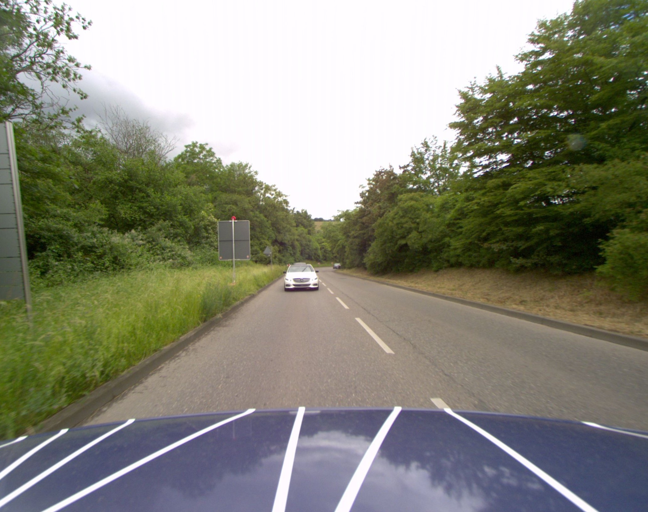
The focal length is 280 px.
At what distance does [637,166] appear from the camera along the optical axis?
772cm

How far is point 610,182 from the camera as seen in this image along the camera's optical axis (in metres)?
6.60

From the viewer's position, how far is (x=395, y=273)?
23.6 metres

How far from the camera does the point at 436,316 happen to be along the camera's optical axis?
8201 mm

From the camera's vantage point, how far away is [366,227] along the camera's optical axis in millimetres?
31745

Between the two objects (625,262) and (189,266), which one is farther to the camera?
(189,266)

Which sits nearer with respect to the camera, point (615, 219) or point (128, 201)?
point (615, 219)

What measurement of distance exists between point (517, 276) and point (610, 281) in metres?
4.55

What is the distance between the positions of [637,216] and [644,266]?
131 centimetres

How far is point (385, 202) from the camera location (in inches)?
1132

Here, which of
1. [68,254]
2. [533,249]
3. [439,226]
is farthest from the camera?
[439,226]

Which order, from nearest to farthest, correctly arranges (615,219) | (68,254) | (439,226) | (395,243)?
(615,219), (68,254), (439,226), (395,243)

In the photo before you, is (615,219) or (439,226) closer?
(615,219)

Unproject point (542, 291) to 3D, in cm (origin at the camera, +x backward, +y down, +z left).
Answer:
(-946, 112, -680)

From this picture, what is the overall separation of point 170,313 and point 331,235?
153 ft

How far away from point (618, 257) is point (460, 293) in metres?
6.15

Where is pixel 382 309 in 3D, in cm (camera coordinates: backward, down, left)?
(-960, 179, -192)

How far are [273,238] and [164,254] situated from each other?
2853 cm

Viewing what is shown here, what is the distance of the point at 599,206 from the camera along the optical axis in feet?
22.7

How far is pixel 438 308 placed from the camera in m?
9.50

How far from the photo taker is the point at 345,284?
2042 centimetres

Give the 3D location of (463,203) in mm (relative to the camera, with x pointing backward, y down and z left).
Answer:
(-15467, -2697, -7170)

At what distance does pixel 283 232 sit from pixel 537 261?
44.5 metres
